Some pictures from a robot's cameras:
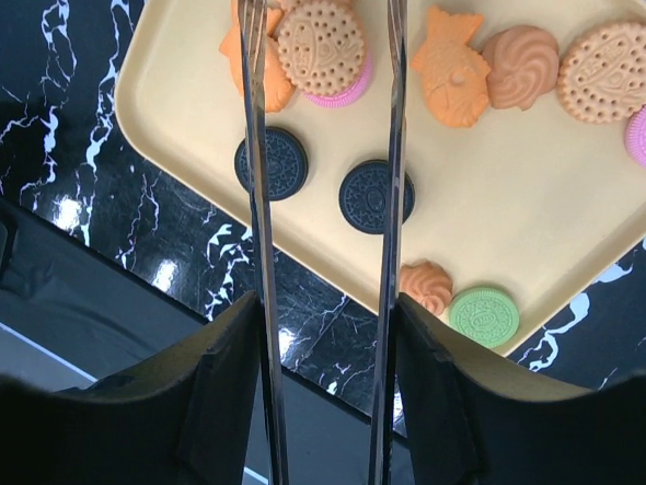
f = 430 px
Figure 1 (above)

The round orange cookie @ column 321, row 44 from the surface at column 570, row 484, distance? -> Around 22.2 centimeters.
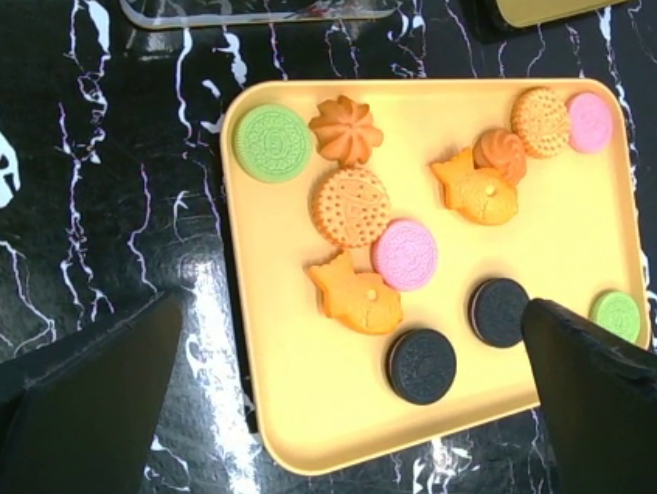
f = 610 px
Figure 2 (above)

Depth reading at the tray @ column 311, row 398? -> Maybe 35.0 centimeters.
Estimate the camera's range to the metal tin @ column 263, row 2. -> It's about 31.4 centimeters away.
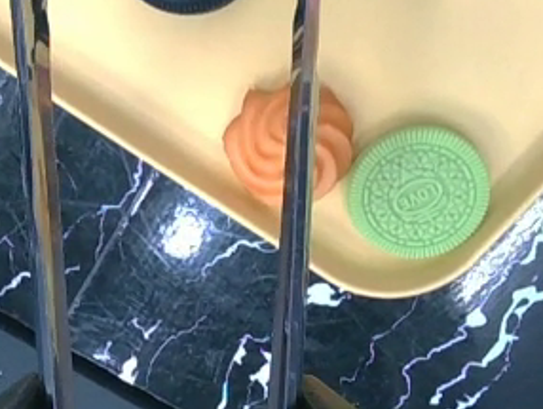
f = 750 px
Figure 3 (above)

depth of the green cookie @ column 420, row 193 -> The green cookie @ column 420, row 193 sits about 25.0 centimeters away.
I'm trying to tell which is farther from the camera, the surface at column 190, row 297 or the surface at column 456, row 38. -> Probably the surface at column 190, row 297.
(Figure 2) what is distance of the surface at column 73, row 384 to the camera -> Somewhere near 9.6 centimeters.
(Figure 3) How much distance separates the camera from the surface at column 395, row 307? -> Maybe 27.9 centimeters.
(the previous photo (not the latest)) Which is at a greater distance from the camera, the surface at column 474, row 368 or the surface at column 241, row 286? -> I'd go with the surface at column 474, row 368.
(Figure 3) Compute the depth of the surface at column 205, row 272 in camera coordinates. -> It's roughly 27.9 centimeters from the lens.
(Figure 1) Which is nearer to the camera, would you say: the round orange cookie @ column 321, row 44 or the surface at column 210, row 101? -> Going with the round orange cookie @ column 321, row 44.
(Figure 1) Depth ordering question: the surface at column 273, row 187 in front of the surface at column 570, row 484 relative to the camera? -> Nope
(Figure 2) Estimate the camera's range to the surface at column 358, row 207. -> Roughly 35.5 centimeters from the viewpoint.
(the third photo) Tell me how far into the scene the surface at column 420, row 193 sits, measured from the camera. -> It's roughly 25.0 centimeters from the lens.
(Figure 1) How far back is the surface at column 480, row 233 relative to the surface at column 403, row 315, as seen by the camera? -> That's about 14.2 centimeters.
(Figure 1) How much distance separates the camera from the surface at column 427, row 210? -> Its depth is about 26.7 centimeters.
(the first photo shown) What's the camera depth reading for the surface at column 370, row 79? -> I'd say 24.3 centimeters.
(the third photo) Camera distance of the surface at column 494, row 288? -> Estimated at 27.4 centimeters.
